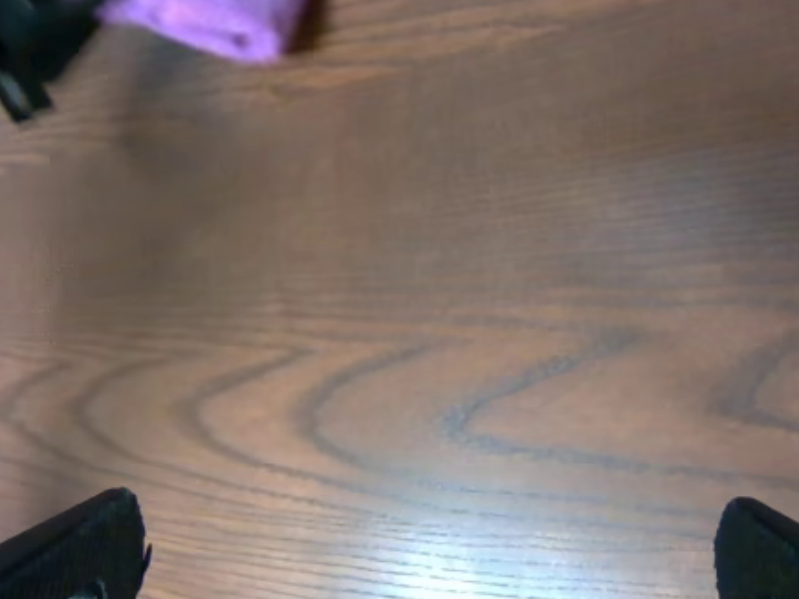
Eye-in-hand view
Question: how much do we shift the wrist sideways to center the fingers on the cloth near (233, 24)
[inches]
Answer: 5.1 in to the left.

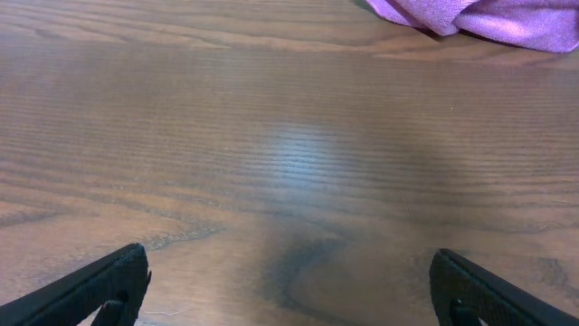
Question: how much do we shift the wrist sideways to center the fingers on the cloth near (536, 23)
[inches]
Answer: 8.8 in to the right.

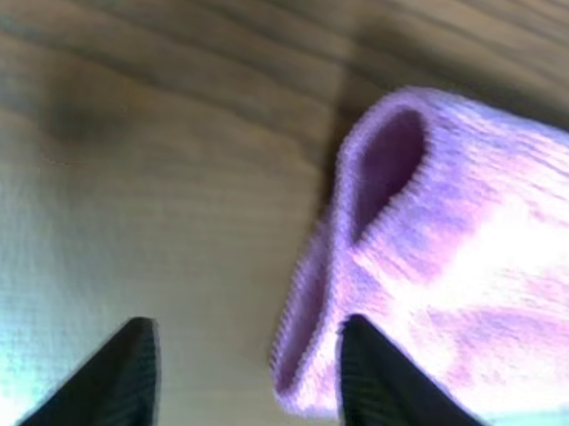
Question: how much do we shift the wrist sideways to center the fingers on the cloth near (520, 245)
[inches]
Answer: 4.1 in to the right.

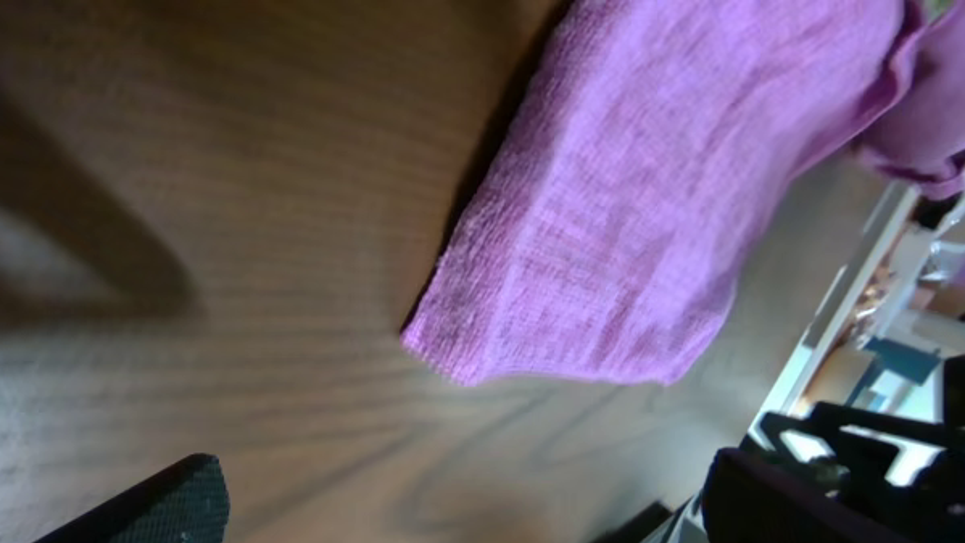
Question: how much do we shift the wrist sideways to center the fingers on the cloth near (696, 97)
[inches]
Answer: 4.0 in to the right.

